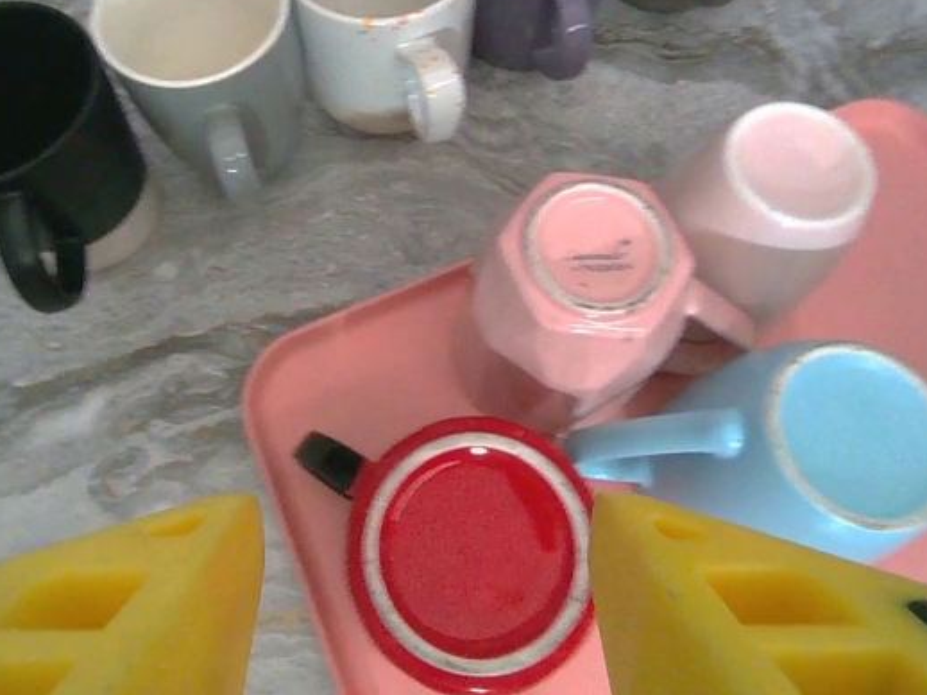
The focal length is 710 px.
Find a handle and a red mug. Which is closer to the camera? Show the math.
Handle: at (47, 292), depth ≈ 26.7 cm
Red mug: at (469, 518), depth ≈ 21.8 cm
Compare the depths: 21.8 < 26.7
Closer: red mug
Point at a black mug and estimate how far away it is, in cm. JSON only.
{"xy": [0, 113], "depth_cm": 31.1}
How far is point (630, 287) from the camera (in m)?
0.220
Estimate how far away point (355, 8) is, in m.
0.359
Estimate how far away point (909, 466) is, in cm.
20.5
